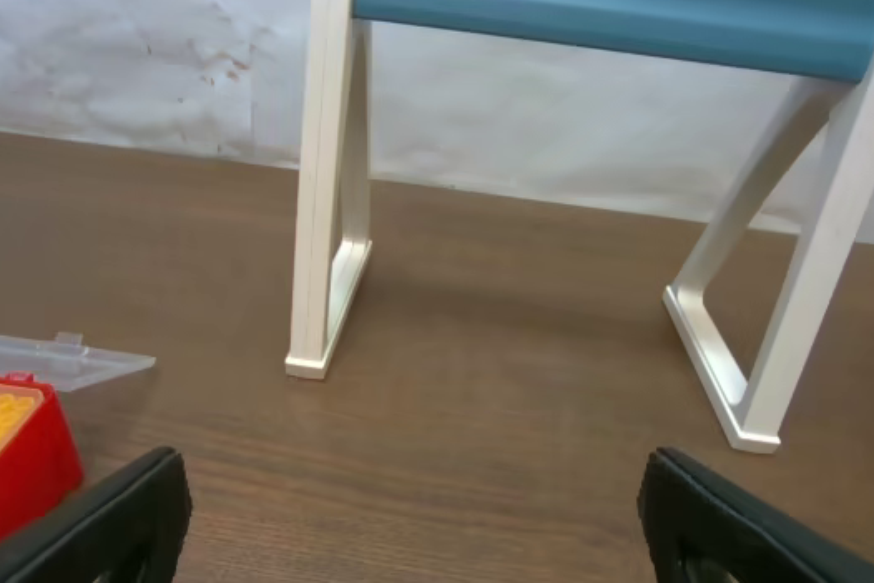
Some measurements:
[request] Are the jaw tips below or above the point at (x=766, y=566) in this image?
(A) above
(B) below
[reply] (A) above
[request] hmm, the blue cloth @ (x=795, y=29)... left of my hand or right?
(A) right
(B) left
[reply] (A) right
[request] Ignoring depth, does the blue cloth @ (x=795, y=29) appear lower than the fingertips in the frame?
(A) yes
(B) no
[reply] (B) no
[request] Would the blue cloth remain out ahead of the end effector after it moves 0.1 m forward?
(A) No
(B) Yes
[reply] (B) Yes
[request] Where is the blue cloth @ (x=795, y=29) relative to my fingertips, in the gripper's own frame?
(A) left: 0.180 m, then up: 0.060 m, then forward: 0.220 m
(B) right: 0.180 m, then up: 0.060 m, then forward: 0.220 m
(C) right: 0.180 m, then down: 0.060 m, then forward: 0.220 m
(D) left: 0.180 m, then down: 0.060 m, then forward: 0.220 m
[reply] (B) right: 0.180 m, then up: 0.060 m, then forward: 0.220 m
